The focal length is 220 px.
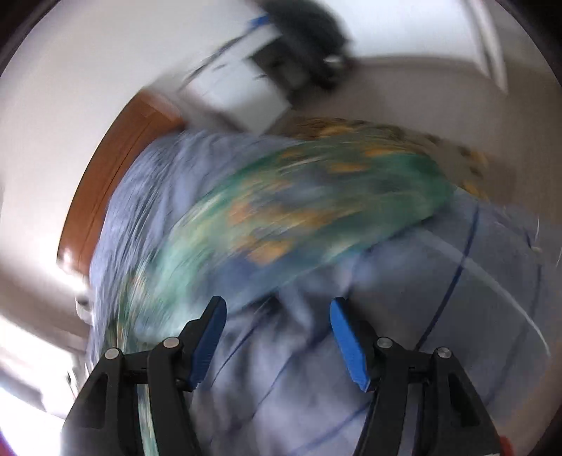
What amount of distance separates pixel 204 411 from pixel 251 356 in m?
0.084

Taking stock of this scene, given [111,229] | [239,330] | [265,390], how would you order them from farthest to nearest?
1. [111,229]
2. [239,330]
3. [265,390]

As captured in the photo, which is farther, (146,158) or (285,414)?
(146,158)

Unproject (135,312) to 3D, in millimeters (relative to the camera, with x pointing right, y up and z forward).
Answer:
(-260, -130, 319)

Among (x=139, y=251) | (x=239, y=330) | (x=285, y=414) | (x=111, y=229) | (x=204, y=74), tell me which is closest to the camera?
(x=285, y=414)

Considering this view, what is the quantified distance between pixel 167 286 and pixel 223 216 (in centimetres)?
12.6

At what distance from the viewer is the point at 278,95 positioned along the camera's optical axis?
137.3 cm

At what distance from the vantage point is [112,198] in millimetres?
1309

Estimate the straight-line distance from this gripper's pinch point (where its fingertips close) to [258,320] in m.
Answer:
0.047

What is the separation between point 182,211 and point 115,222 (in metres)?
1.291

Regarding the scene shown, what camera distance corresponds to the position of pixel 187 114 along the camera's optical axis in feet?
4.934

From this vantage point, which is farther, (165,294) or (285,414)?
(165,294)

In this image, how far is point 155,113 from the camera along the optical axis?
1280 millimetres

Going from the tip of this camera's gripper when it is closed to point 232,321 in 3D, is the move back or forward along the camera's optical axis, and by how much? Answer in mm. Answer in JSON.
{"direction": "forward", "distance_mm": 60}

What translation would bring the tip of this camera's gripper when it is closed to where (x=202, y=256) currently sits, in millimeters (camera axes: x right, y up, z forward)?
(-75, 22, 76)

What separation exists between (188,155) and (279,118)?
3.408 ft

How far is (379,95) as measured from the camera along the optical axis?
968 millimetres

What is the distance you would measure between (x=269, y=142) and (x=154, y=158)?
49.25 inches

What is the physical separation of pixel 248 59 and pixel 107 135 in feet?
4.048

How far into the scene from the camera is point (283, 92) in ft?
4.982

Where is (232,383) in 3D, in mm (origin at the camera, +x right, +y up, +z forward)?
(-37, -118, 151)

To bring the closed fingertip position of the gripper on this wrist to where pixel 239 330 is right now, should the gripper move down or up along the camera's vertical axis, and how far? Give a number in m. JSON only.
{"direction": "down", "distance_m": 0.040}

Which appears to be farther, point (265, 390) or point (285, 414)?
point (265, 390)

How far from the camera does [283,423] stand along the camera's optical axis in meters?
0.096

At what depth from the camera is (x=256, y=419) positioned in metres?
0.114

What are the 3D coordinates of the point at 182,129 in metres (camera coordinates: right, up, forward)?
(-0.755, 0.896, 1.437)

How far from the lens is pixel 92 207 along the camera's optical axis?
1324 mm
